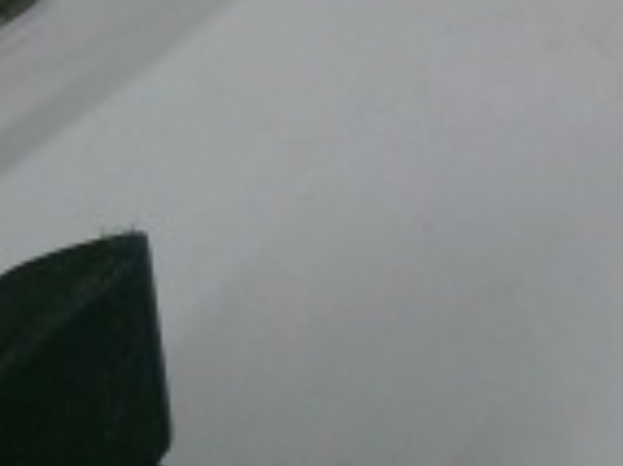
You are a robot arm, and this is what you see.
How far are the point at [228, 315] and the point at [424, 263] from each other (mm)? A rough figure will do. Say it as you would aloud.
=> Thirty-two millimetres.
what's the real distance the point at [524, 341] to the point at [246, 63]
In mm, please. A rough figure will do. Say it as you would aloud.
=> Eighty-one millimetres.
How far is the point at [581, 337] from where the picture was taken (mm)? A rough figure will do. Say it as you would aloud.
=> One hundred forty-six millimetres.
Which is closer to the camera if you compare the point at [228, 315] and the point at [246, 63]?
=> The point at [228, 315].
